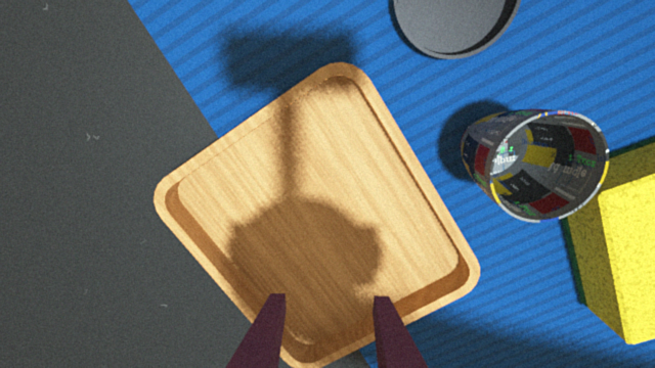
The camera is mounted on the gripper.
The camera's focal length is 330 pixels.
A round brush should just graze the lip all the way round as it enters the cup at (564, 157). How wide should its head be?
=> ~47 millimetres
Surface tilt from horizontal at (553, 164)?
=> ~82°
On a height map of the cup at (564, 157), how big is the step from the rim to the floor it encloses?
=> ~52 millimetres
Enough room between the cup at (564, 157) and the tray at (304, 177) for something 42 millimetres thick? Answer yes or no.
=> No
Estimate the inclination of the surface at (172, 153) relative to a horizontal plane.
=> ~0°
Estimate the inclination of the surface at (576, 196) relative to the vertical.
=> ~1°
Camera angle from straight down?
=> ~17°
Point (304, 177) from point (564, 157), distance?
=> ~137 millimetres
